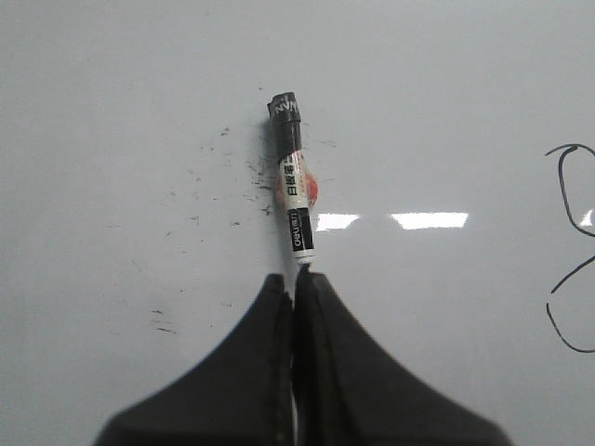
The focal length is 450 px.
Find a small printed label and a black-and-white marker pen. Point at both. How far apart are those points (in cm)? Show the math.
Small printed label: at (300, 228), depth ≈ 30.0 cm
Black-and-white marker pen: at (284, 111), depth ≈ 30.7 cm
Difference in the image plane ≈ 7.9 cm
Depth difference = 30.7 - 30.0 = 0.7 cm
Straight-line distance = √(difference in the image plane² + depth difference²) = √(7.9² + 0.7²) = 7.9 cm
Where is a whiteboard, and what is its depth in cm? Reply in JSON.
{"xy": [143, 231], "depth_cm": 32.4}
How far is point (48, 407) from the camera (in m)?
0.312
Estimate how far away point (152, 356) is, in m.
0.316
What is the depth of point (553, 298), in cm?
32.5
